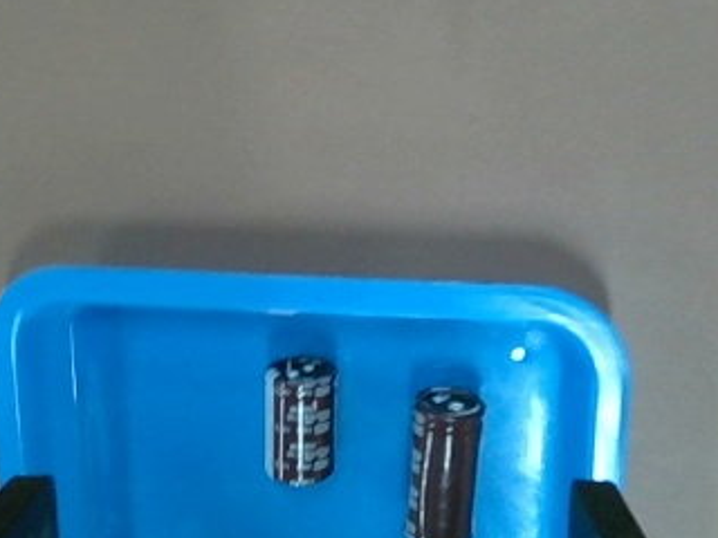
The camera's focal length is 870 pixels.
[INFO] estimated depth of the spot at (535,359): 370 mm
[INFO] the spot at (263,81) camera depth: 357 mm
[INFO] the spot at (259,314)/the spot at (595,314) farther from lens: The spot at (259,314)
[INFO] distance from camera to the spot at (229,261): 379 mm
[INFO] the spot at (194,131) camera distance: 367 mm
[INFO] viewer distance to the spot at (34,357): 380 mm
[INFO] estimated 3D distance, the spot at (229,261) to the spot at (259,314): 27 mm
